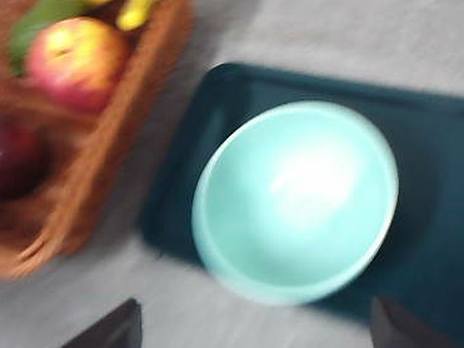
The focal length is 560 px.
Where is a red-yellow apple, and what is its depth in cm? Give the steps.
Position in the image: (75, 61)
Edges: (35, 40), (118, 81)
Span in pixels = sqrt((118 - 35)^2 + (81 - 40)^2) = 93 px
Actual span: about 7.0 cm
Depth = focal length * actual span / span in pixels = 560 * 7.0 / 93 = 42.2 cm
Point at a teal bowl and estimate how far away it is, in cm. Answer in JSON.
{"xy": [295, 199], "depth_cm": 38.8}
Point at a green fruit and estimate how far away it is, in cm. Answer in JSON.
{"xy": [41, 18], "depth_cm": 45.5}
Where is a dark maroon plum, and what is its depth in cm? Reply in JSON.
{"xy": [3, 158], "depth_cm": 42.5}
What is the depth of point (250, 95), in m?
0.441
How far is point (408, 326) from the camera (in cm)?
10.5
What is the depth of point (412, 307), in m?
0.338
